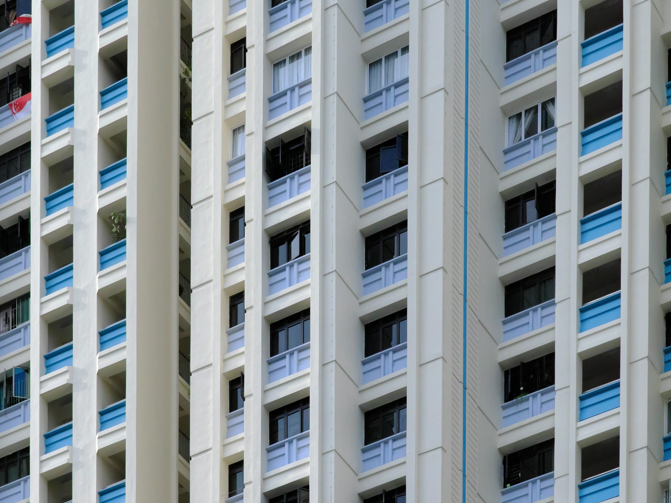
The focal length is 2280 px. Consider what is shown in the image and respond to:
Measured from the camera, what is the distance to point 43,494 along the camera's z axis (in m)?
68.4

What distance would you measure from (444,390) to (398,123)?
7.95 meters

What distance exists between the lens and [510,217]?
65871 mm

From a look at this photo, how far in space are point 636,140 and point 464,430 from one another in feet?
30.3

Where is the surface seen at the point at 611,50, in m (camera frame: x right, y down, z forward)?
(7.75, -5.66, 64.12)

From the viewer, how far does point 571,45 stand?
212ft

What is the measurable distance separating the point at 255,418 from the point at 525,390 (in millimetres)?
7592

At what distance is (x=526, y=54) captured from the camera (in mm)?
66371

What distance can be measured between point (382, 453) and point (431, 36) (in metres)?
11.9

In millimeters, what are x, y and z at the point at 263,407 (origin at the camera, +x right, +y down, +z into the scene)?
(-2015, 4370, 63970)

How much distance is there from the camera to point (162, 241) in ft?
228

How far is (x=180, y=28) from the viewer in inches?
2830

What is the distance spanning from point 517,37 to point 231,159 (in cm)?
913

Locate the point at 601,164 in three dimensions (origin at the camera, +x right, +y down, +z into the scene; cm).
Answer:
(738, -242, 6328)

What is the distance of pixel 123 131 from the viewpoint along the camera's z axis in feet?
229

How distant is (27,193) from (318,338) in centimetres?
1319

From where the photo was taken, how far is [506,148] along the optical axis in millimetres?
66059

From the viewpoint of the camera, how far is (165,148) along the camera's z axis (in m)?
70.1
